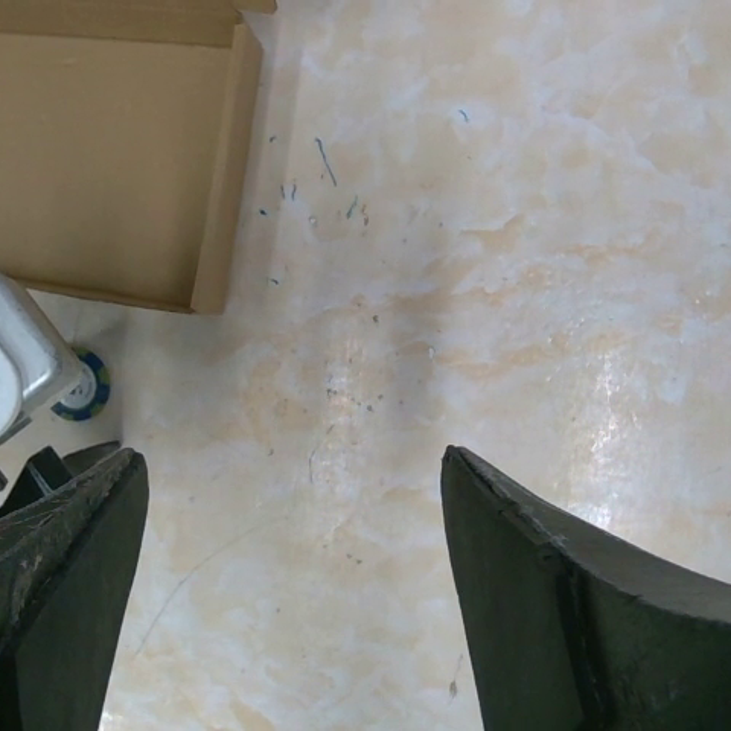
**If this photo were rotated a quarter turn anticlockwise, which part would the blue poker chip at x=89, y=402 end up in, top or bottom?**
Bottom

**With x growing to the right, is centre_x minus the blue poker chip at x=89, y=402's x greater than zero?**
Yes

